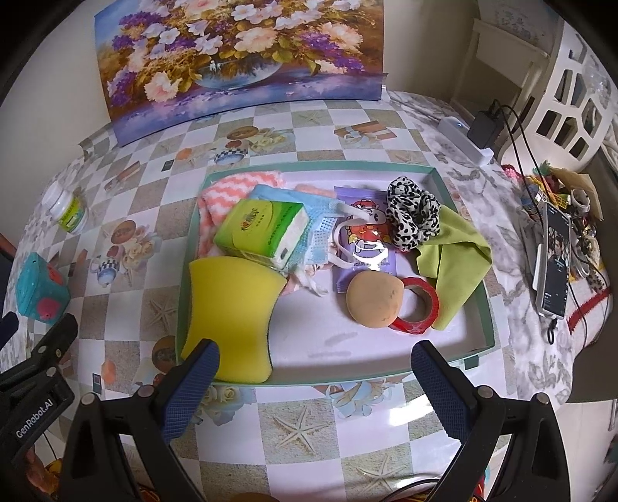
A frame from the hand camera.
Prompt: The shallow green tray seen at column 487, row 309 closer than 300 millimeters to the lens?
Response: Yes.

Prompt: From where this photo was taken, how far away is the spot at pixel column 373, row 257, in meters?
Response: About 0.216 meters.

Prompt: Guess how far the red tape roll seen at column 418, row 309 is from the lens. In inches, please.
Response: About 8.5 inches.

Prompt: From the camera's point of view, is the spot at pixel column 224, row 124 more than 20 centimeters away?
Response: Yes.

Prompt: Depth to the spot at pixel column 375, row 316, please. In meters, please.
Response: About 0.188 meters.

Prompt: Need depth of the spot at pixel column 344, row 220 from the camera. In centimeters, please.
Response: About 20.8 centimeters.

